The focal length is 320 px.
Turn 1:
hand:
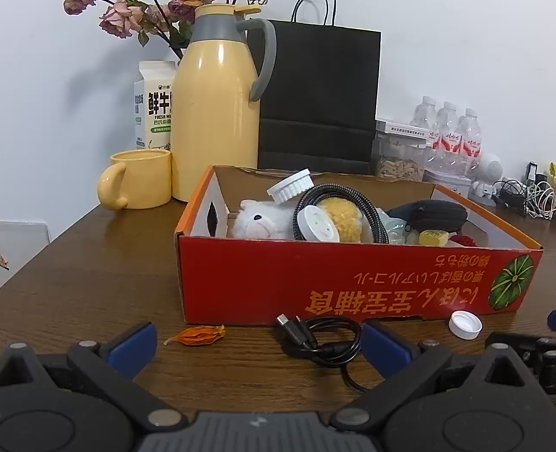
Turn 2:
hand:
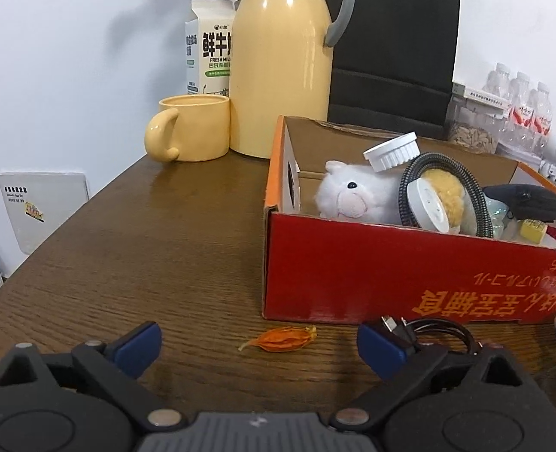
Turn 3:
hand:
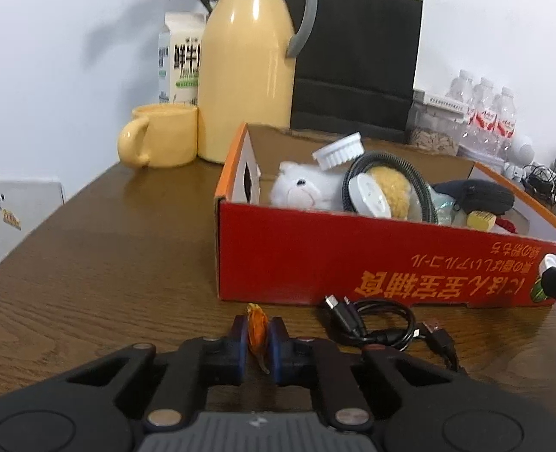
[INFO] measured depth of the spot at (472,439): 4cm
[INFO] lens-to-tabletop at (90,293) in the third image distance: 19cm
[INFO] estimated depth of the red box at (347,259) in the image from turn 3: 18cm
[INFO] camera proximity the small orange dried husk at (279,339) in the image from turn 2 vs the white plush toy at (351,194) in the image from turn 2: the small orange dried husk
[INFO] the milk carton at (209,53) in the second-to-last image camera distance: 42cm
